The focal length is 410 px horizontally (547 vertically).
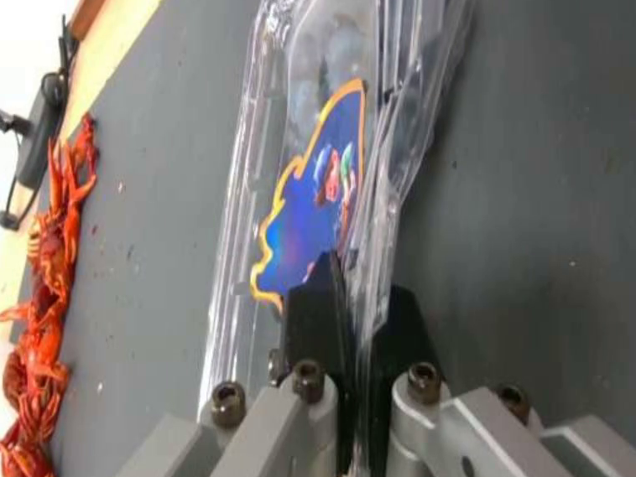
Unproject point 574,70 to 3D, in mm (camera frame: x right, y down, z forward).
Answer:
(75, -37, 122)

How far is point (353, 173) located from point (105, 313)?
27.4cm

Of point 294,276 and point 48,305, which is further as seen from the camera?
point 48,305

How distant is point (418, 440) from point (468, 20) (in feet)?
0.385

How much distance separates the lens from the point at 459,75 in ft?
0.487

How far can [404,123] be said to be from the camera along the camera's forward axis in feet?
0.418

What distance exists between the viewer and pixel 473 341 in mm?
122

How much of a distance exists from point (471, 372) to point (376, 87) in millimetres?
73

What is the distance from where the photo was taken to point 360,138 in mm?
132

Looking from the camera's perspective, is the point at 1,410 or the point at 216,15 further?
the point at 1,410

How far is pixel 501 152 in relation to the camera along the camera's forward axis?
131mm

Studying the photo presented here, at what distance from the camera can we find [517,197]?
0.124m

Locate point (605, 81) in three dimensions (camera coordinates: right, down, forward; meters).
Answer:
(0.080, -0.033, 0.115)

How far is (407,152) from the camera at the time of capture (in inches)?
5.08

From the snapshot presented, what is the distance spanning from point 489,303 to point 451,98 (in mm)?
59

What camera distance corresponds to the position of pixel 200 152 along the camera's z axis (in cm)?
27.4

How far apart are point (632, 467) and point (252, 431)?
63mm

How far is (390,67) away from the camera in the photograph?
130mm

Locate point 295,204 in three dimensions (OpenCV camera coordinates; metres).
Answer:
(-0.008, -0.009, 0.149)

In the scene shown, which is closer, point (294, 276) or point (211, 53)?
point (294, 276)

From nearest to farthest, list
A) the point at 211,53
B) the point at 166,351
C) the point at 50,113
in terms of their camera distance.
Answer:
the point at 166,351 → the point at 211,53 → the point at 50,113

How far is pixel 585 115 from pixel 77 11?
2.373ft

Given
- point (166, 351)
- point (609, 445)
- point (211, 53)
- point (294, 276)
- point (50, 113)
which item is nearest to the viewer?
point (609, 445)
